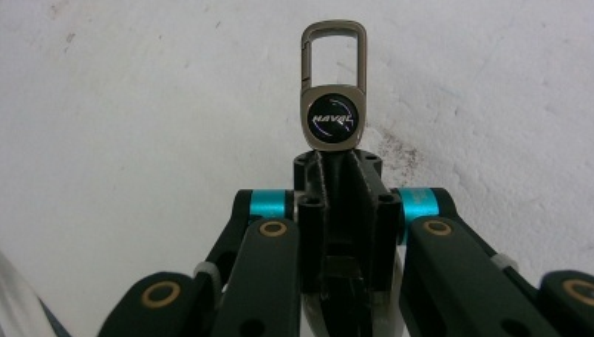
more distant of the spot at pixel (61, 18) / the metal key fob seen at (331, 92): spot at pixel (61, 18)
point-to-point distance the spot at pixel (288, 204)–the metal key fob seen at (331, 92) (meters): 0.032
the spot at pixel (373, 200) ↔ the spot at pixel (61, 18) distance (meters): 0.288
the spot at pixel (288, 204) camera distance (meters): 0.089
3D distance between the spot at pixel (158, 139) and the spot at pixel (24, 136) (meters): 0.125
the spot at pixel (476, 253) depth (from camera) (meters): 0.064
